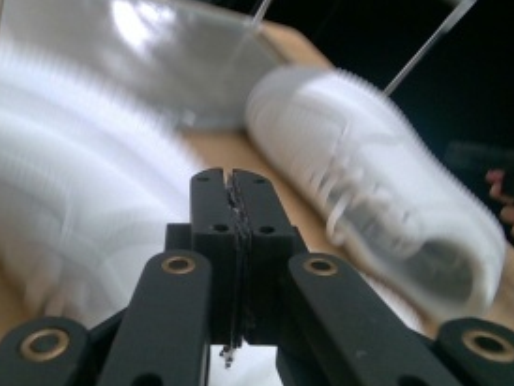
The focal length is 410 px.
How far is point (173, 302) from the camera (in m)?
0.067
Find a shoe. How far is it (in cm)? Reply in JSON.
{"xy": [417, 233], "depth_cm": 31.0}
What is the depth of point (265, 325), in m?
0.089
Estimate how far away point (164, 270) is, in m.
0.075
